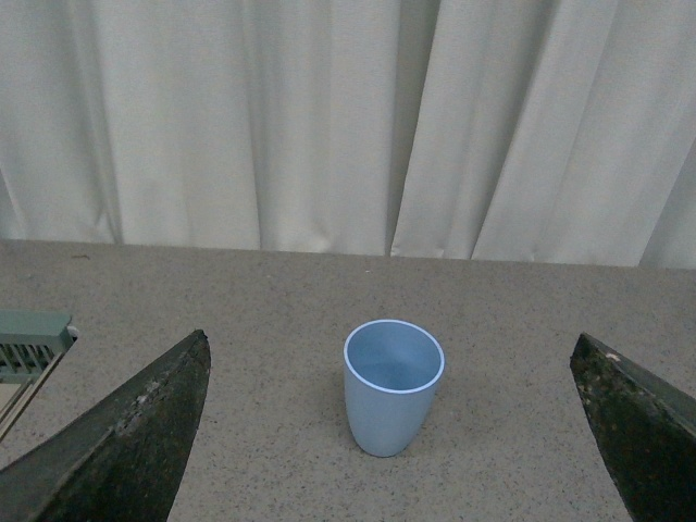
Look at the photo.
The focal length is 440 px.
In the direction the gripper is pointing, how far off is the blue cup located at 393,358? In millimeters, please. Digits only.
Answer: 219
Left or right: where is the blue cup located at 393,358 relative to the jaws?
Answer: right
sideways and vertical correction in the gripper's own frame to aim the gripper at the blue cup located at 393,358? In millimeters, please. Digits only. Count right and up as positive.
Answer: 31, -199
